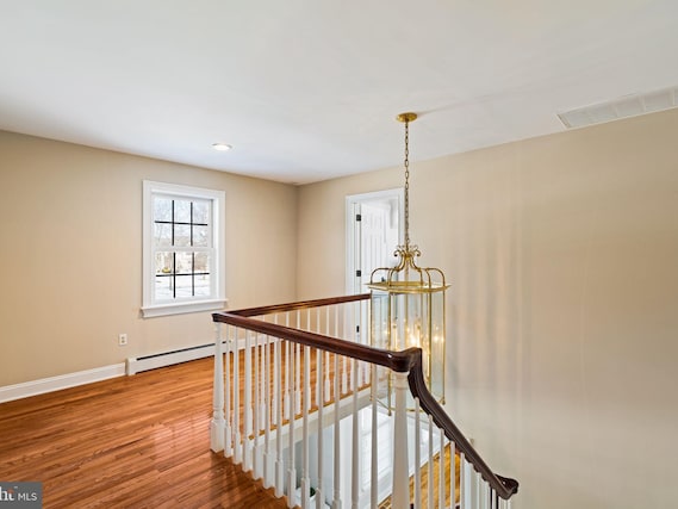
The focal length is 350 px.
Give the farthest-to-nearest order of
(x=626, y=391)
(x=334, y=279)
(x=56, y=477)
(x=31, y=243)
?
(x=334, y=279), (x=31, y=243), (x=626, y=391), (x=56, y=477)

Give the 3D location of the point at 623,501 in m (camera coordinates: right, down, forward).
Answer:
(2.26, 1.96, 2.78)

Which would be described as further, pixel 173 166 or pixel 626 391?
pixel 173 166

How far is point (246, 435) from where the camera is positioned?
7.08 feet

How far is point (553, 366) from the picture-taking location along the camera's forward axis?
3107 millimetres

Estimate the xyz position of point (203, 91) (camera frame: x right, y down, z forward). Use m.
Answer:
(-0.92, -1.11, 2.39)

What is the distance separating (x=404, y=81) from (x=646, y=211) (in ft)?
7.04

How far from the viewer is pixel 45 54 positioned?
1.96 metres

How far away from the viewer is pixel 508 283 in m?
3.36

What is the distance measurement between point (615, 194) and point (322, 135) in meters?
2.49

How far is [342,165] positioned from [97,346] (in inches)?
131

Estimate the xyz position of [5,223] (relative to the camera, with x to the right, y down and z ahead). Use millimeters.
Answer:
(-2986, -278, 3157)

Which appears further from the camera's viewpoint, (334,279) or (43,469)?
(334,279)

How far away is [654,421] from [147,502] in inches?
139

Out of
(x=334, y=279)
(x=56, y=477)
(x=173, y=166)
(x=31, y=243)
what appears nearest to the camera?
(x=56, y=477)

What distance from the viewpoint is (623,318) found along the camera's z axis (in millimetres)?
2781

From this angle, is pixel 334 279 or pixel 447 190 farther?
pixel 334 279

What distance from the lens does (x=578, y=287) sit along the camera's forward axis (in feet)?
9.81

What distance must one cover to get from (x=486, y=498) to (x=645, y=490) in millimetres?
1736

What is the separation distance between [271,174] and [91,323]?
2.67 metres

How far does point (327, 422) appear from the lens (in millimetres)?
3052

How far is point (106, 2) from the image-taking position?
1568mm

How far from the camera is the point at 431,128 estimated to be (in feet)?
9.99
